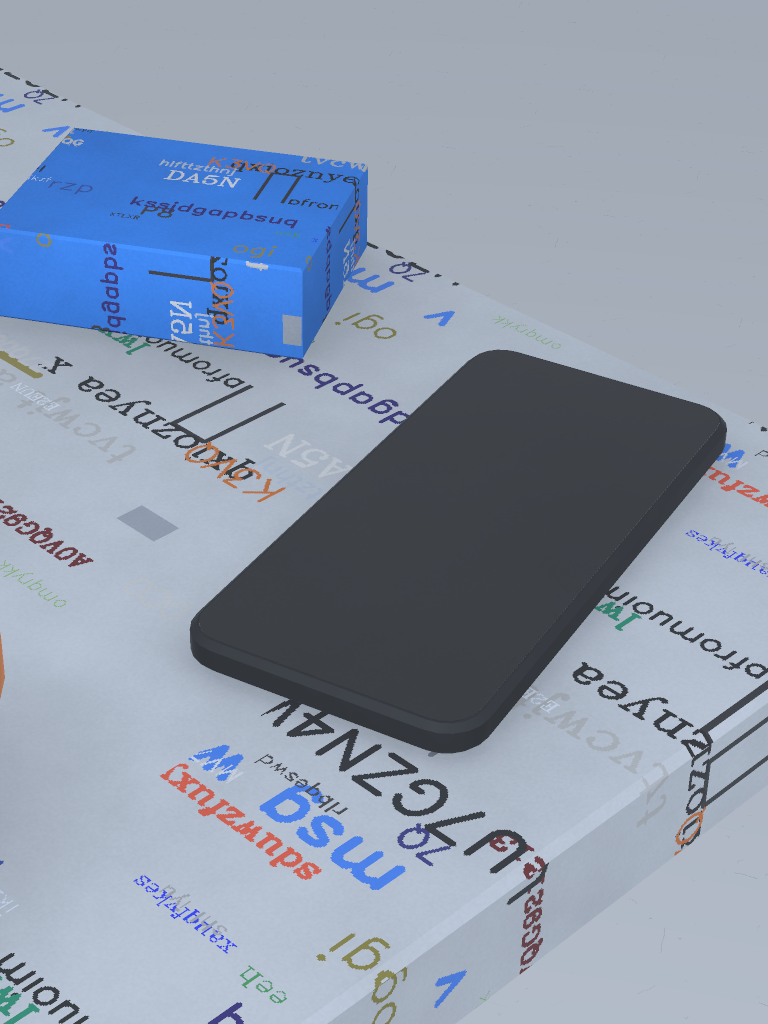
How far does the phone at <461, 550> lie from the point of view of this shot? Use inches.
Answer: That's 19.7 inches.
How far does the box at <183, 241> lie from the point of view of this shot? Use inches.
Answer: That's 22.9 inches.
How far does point <490, 489> lie from the point of view of this shot? Use inches.
Answer: That's 20.5 inches.
How far does point <124, 31> lie from the point of view of this shot? Use inches.
Answer: That's 109.5 inches.
